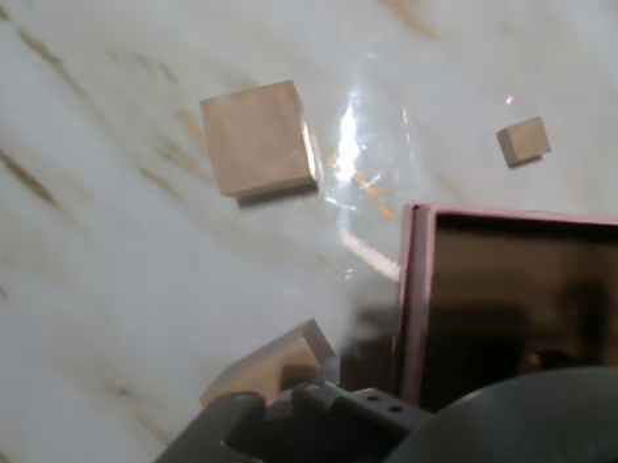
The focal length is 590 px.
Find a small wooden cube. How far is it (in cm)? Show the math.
Pixel: (255, 125)
Opposite edges: (209, 151), (307, 131)
Size in pixels = √((307 − 209)² + (151 − 131)²) = 100 px
Actual size ≈ 5.0 cm
Depth = focal length × actual size / size in pixels = 590 × 5.0 / 100 = 29.5 cm
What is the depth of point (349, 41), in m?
0.34
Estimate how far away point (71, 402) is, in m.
0.35
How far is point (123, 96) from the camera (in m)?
0.35
